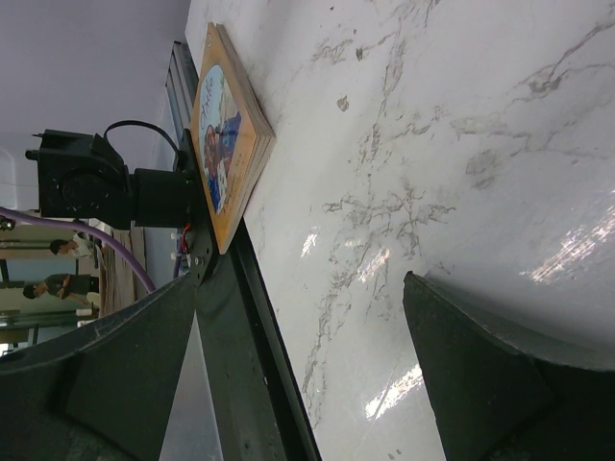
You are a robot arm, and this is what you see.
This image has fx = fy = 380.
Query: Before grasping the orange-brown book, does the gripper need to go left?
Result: Yep.
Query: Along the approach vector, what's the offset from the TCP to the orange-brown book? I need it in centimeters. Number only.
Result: 18.0
